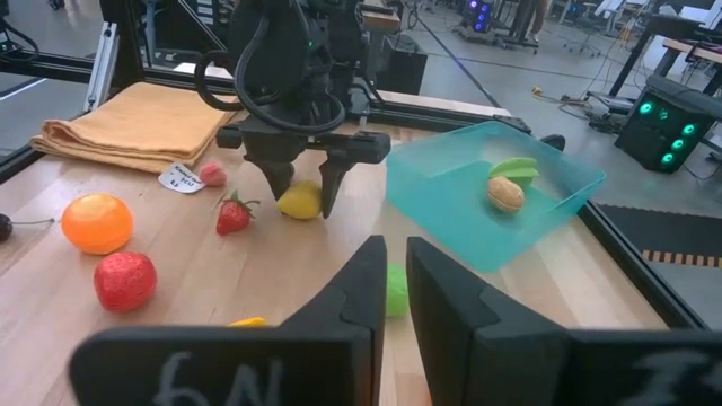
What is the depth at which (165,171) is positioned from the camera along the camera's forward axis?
44.2 centimetres

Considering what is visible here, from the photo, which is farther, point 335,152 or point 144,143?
point 144,143

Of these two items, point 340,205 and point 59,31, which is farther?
point 59,31

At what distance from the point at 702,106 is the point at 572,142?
79.6 centimetres

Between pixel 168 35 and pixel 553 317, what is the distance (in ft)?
6.97

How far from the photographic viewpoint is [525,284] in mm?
393

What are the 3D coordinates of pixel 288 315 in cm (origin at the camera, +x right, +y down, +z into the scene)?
(-6.2, 10.0, 31.6)

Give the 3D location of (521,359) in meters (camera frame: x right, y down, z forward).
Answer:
(0.020, 0.020, 0.045)

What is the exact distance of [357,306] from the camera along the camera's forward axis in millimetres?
65

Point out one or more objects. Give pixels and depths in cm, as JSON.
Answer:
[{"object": "small white tag", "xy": [181, 178], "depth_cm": 44.3}, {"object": "orange cloth", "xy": [134, 124], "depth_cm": 51.0}, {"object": "teal tupperware", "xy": [452, 230], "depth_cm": 41.0}]

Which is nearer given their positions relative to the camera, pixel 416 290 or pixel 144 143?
pixel 416 290

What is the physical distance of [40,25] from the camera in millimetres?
3105

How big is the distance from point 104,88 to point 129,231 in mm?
365

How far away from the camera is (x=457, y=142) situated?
1.814ft

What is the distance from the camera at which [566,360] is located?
1.43 inches

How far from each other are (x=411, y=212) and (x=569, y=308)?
0.646ft

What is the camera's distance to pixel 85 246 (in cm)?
31.1

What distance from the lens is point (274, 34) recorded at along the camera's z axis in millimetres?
277
